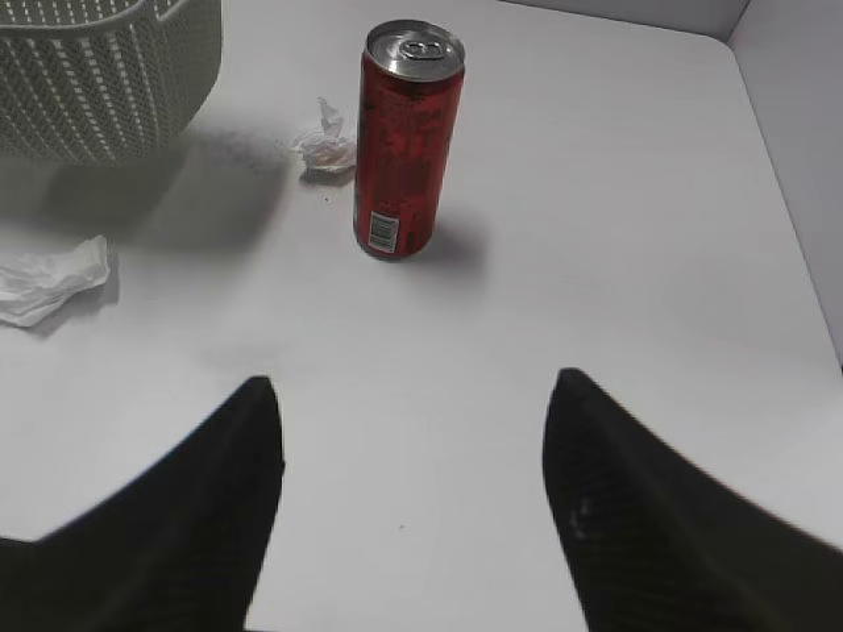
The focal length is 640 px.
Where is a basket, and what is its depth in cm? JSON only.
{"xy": [107, 67], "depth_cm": 32.8}
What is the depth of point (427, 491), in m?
0.350
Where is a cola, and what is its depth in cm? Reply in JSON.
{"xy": [406, 138], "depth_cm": 35.8}
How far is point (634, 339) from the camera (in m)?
0.428
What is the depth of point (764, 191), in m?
0.533
